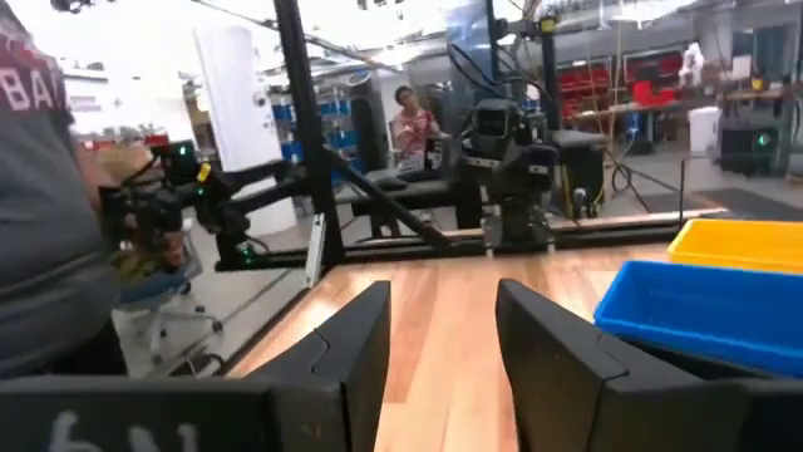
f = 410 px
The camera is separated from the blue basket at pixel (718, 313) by 12.3 inches.
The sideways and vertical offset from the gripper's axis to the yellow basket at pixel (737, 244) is 12.5 inches right and 3.9 inches down.
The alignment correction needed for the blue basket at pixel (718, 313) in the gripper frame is 9.2 inches right and 4.6 inches down.
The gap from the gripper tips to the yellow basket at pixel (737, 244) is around 16.9 inches.
